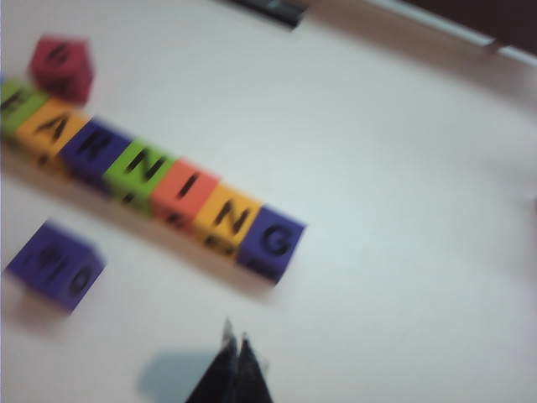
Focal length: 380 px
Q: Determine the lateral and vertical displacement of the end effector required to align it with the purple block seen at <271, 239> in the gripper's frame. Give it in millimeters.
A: 2 millimeters right, 147 millimeters down
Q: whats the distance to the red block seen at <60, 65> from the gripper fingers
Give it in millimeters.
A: about 444 millimeters
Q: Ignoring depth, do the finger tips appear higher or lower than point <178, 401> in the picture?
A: higher
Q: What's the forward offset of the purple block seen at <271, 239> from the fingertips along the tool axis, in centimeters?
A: about 23.6 centimeters
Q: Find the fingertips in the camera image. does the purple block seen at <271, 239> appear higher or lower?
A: higher
